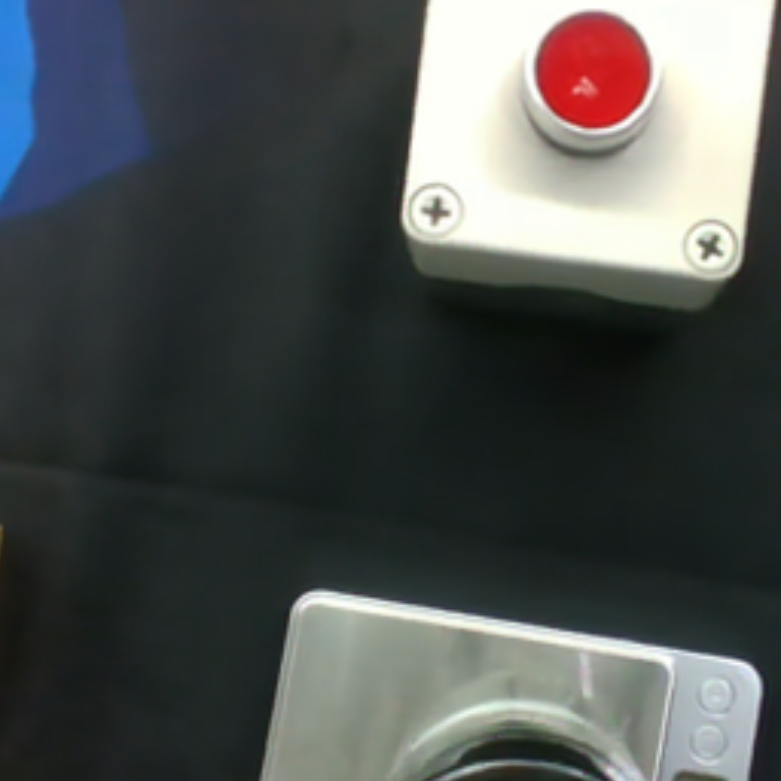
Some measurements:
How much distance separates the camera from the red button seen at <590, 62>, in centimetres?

28

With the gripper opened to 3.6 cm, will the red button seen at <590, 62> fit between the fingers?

Yes

